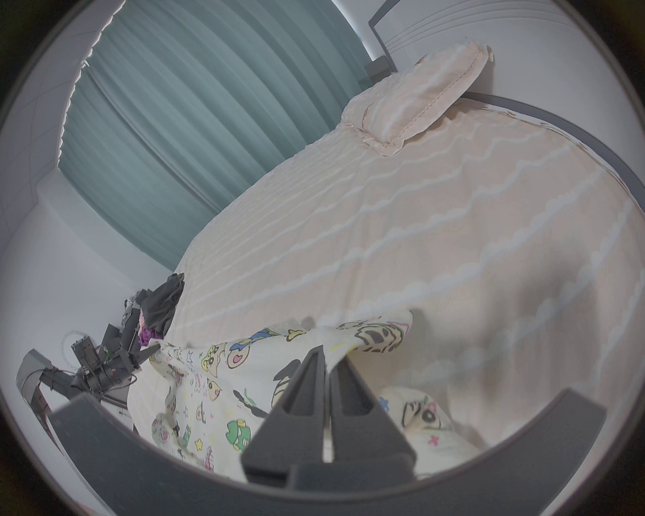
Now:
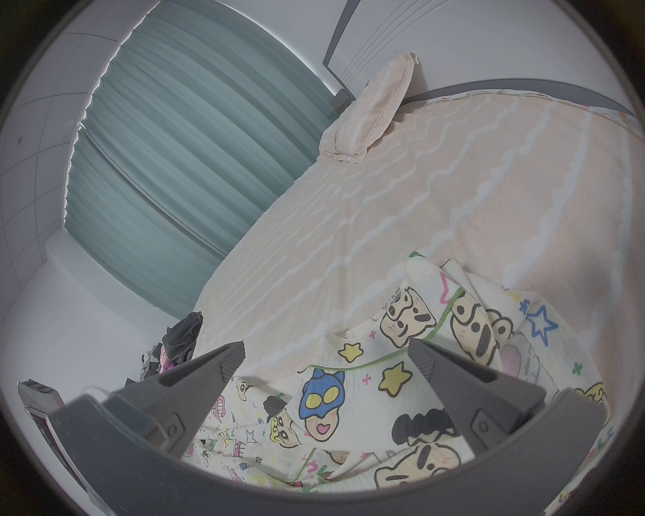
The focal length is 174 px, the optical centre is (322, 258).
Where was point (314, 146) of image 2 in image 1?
[336, 111]
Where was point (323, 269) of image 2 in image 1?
[317, 316]
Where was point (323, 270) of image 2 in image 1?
[316, 317]
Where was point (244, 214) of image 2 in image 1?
[246, 171]
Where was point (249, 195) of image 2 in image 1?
[254, 152]
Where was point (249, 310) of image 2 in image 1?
[229, 312]
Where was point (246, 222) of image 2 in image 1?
[247, 181]
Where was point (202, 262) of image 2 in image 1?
[198, 214]
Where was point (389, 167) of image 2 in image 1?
[432, 188]
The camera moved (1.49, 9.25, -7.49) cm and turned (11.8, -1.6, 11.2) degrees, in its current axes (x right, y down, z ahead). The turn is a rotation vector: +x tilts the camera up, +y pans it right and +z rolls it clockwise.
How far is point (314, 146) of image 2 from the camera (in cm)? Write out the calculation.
In image 1: (336, 111)
Lens distortion: too large to triangulate
Depth ≈ 127.4 cm
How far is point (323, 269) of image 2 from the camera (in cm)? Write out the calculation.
In image 1: (317, 316)
Lens distortion: small
With the camera's turn undone = (317, 316) rotated by (-11.8, 1.6, -11.2) degrees = (338, 359)
Disparity in y = 359 - 269 = 90 px
Pixels from centre = 359 - 258 = 101 px
Depth = (focal length * move down - pixels from centre * move ahead) / disparity = (174 * 9.25 - 101 * (-7.49)) / 90 = (1609.5 - (-756.49)) / 90 = 2365.99 / 90 = 26.3 cm
